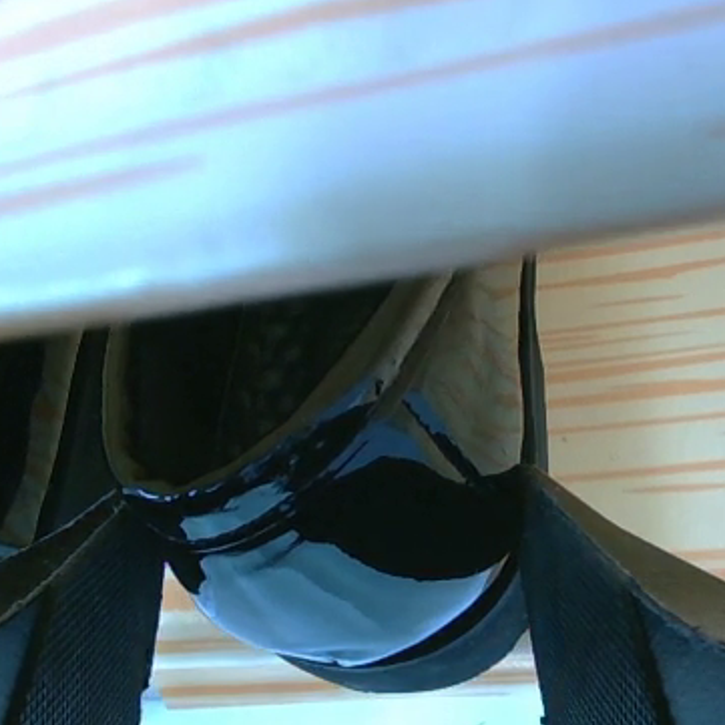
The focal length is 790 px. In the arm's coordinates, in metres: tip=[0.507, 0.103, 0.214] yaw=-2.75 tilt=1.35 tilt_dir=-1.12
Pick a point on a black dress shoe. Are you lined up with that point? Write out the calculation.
Black dress shoe: pixel (318, 567)
Where the gripper would land if lowered vertically: (341, 487)
Error right in the picture ≈ 0.002 m
Error up in the picture ≈ -0.020 m
Picture right, in the arm's axes = (cos(yaw), sin(yaw)) = (cos(-2.75), sin(-2.75)) = (-0.924, -0.382)
Picture up, in the arm's axes = (-sin(yaw), cos(yaw)) = (0.382, -0.924)
Move = error right × picture right + error up × picture up = 0.002 × (-0.924, -0.382) + (-0.020) × (0.382, -0.924) = (-0.009, 0.018) m
Target = tip + move = (0.507, 0.103) + (-0.009, 0.018) = (0.498, 0.121) m
Distance to move = √((-0.009)² + 0.018²) = 0.02012 m
Lined up (within 0.02 m)? 0.02012 ≥ 0.02, so no
